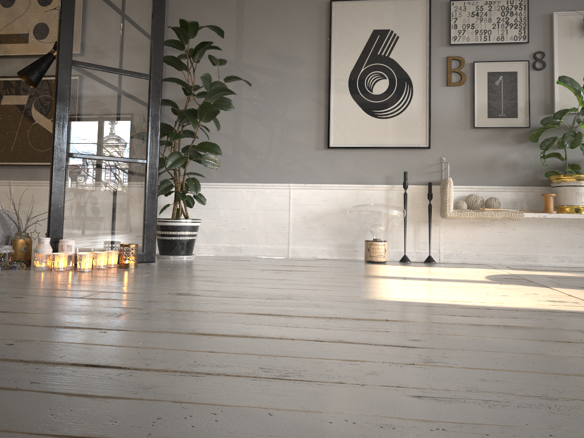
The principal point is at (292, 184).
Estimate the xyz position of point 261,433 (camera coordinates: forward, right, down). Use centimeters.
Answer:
(73, -4, 36)

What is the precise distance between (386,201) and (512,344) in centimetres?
273

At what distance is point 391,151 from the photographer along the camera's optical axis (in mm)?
4031

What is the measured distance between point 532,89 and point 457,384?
350 centimetres

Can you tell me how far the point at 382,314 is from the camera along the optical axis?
1.66 metres

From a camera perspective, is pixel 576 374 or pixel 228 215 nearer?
pixel 576 374

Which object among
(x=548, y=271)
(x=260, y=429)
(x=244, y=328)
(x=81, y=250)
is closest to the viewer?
(x=260, y=429)

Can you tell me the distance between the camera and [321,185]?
160 inches

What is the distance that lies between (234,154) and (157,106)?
103 cm

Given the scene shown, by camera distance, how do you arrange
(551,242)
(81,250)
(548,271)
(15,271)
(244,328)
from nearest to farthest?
(244,328), (15,271), (81,250), (548,271), (551,242)

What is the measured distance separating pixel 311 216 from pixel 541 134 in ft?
6.19

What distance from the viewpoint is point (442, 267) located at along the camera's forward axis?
11.5 ft

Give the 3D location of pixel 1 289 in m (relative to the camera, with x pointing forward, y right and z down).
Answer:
(2.05, -1.18, 0.43)

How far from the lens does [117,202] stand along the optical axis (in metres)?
3.14

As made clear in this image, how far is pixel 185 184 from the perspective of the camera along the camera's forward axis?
3.91m

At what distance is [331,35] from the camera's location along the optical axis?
4135 mm

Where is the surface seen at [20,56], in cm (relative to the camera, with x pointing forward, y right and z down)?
(453, -244, -115)

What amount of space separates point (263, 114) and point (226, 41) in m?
0.72

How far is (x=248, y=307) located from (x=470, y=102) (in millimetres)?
2924

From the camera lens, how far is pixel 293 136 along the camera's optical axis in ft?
13.6

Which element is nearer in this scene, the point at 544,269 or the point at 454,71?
the point at 544,269

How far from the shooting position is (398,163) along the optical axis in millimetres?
4017

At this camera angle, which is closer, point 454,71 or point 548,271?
point 548,271
